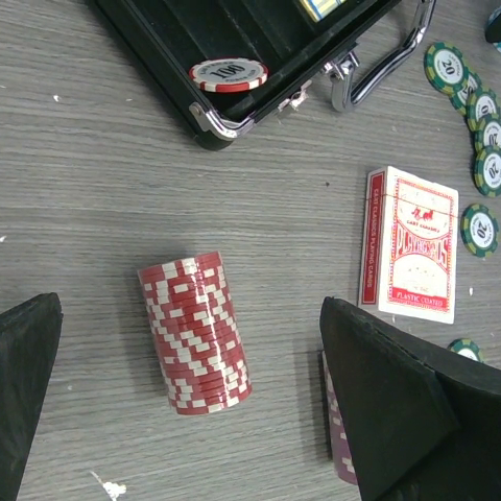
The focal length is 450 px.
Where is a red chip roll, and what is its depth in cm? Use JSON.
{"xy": [186, 292], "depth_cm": 19.5}
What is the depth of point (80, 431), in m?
0.21
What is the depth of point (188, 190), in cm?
24.2
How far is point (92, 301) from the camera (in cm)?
21.5
